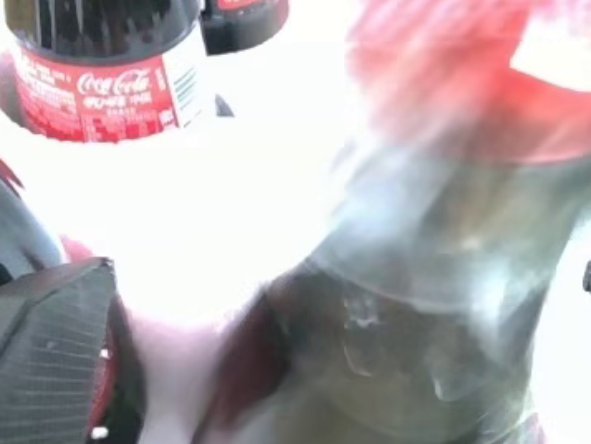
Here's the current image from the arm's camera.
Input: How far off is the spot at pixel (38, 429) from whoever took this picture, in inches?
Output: 2.9 inches
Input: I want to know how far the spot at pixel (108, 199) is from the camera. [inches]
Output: 6.3 inches
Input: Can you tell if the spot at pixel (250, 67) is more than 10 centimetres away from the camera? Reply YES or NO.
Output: YES
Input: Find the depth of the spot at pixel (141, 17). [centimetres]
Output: 15.6 centimetres
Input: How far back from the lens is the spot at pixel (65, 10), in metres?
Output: 0.150 metres
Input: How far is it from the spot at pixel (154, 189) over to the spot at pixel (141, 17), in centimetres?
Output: 4.1 centimetres
